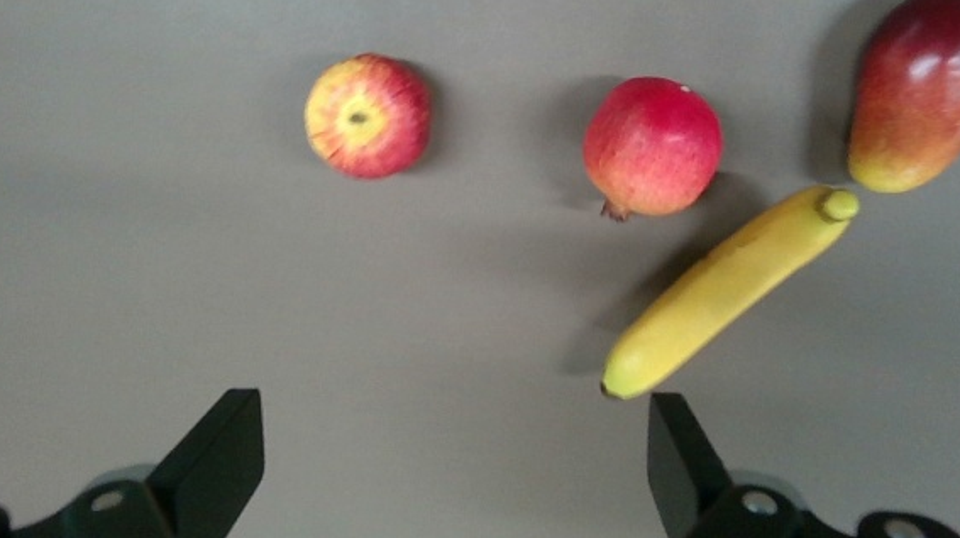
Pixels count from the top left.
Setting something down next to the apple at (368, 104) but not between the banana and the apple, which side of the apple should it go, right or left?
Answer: Left.
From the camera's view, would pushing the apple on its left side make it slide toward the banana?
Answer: Yes.
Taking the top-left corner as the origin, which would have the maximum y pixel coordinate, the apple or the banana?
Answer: The banana.
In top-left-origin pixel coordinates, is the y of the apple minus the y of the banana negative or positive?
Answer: Negative.
